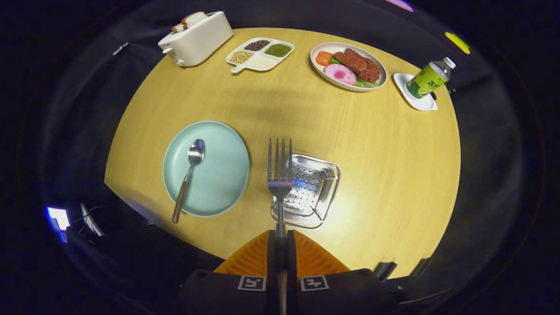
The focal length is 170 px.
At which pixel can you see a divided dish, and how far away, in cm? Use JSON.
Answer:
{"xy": [260, 54], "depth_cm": 36.2}

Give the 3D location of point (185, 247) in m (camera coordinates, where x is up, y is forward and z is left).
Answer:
(-0.227, 0.274, 0.217)

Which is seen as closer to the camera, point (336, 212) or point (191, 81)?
point (336, 212)

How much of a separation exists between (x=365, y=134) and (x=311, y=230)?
0.238m

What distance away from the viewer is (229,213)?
29.1 centimetres

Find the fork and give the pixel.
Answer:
[279, 174]

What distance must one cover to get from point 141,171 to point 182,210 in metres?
0.192

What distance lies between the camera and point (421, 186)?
0.849 ft

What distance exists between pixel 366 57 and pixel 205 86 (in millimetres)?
456

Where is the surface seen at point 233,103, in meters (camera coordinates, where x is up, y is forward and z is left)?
(0.141, 0.346, 0.106)

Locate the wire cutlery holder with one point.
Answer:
[312,194]

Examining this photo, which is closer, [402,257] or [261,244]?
[261,244]

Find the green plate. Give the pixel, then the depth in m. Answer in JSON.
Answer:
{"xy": [221, 182], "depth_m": 0.301}

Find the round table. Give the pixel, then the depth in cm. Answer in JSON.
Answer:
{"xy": [395, 172], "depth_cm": 27.4}

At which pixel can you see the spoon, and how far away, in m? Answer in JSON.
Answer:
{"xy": [189, 174], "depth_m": 0.308}

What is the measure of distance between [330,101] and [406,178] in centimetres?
24.8

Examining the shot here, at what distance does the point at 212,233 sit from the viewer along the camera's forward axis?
28.2 centimetres

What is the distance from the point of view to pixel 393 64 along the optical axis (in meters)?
0.352

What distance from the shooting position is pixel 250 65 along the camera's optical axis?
13.93 inches

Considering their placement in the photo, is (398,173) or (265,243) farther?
(398,173)

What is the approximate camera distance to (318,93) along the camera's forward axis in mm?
335

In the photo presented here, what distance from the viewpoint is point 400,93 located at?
32.1 centimetres

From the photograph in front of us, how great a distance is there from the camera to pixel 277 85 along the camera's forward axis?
34.8 cm
